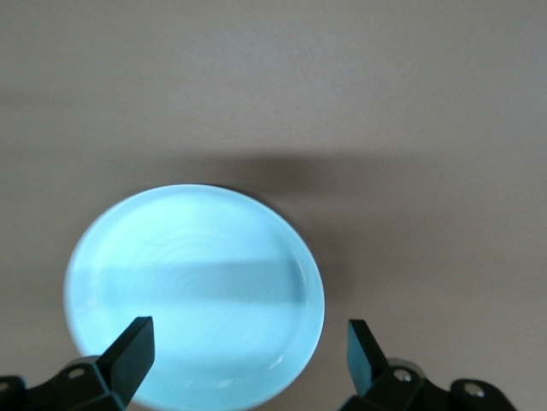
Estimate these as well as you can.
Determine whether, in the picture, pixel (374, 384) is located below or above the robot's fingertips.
Pixel (374, 384) appears below the robot's fingertips in the picture.
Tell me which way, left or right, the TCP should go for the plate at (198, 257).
Left, that's it.
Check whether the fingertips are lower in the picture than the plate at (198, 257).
Yes.
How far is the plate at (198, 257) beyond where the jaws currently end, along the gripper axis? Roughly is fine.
Around 8 cm forward.
